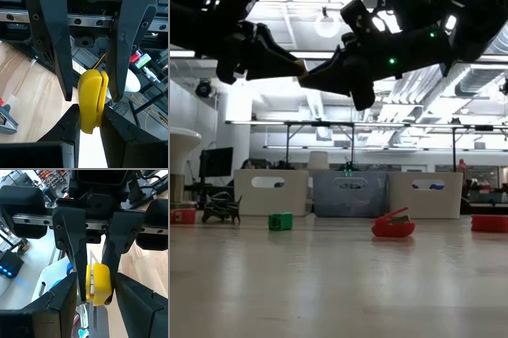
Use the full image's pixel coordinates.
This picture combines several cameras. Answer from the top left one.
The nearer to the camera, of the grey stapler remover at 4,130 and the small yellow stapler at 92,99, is the small yellow stapler.
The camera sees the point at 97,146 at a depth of 412 mm.
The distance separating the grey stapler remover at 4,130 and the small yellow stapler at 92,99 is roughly 225 mm.
